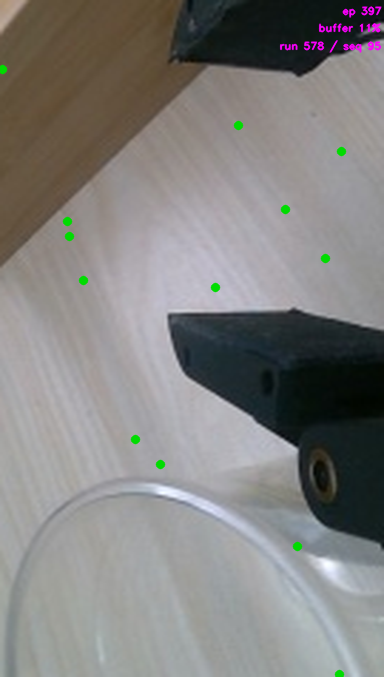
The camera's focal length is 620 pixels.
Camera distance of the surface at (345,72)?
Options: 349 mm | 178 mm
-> 178 mm
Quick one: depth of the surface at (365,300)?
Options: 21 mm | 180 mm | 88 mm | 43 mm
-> 180 mm
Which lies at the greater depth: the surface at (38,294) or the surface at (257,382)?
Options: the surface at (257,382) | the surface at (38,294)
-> the surface at (38,294)
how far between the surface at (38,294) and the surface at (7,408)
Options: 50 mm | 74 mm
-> 50 mm
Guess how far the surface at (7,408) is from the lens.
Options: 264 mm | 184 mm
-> 264 mm
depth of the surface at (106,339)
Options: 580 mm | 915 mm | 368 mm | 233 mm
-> 233 mm
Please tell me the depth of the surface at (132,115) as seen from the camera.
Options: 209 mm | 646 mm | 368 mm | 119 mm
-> 209 mm
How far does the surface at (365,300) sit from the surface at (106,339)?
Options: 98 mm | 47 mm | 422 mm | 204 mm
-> 98 mm
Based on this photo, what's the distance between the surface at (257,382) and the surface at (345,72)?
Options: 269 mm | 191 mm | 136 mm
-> 136 mm
